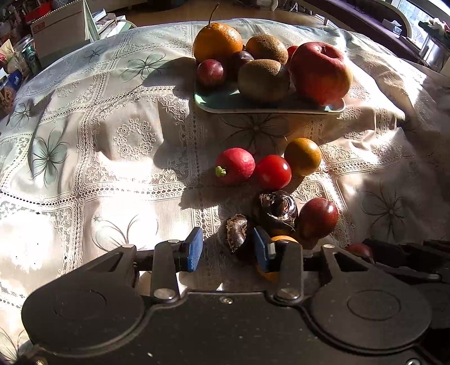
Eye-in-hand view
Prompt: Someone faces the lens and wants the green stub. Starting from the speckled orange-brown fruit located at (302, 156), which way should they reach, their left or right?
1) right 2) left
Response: 1)

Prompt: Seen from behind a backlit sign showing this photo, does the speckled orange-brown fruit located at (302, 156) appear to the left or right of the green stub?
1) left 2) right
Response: 1)

